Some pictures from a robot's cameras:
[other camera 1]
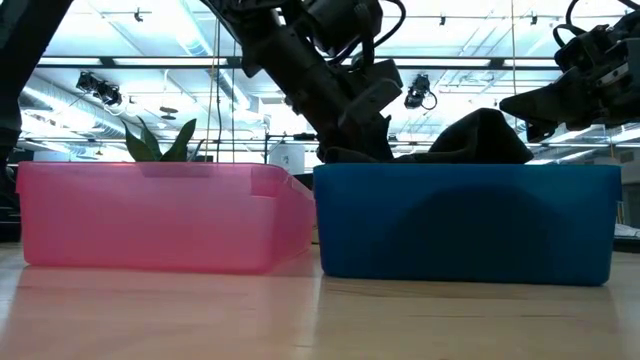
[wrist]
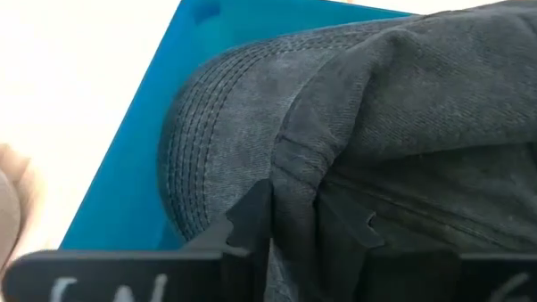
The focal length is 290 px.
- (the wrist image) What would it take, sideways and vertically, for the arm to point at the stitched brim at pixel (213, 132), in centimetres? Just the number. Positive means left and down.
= [+3.1, -2.0]
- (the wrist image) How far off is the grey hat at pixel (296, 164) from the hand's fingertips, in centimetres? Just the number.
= 2.2
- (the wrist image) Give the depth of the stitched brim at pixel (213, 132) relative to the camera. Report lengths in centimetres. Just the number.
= 11.6
